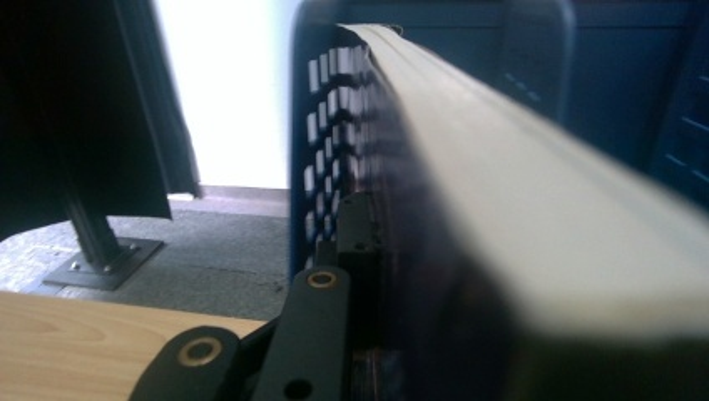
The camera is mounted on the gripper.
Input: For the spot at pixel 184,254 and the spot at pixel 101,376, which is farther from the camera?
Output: The spot at pixel 184,254.
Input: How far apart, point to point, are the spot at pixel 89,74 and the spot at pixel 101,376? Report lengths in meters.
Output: Around 1.13 m.
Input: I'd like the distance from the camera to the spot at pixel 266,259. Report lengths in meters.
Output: Around 1.40 m.
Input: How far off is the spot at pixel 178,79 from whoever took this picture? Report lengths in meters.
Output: Around 1.56 m.
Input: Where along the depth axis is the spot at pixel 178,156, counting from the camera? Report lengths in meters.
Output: Around 1.66 m.
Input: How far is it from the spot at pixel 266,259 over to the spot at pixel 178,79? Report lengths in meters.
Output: Around 0.88 m.
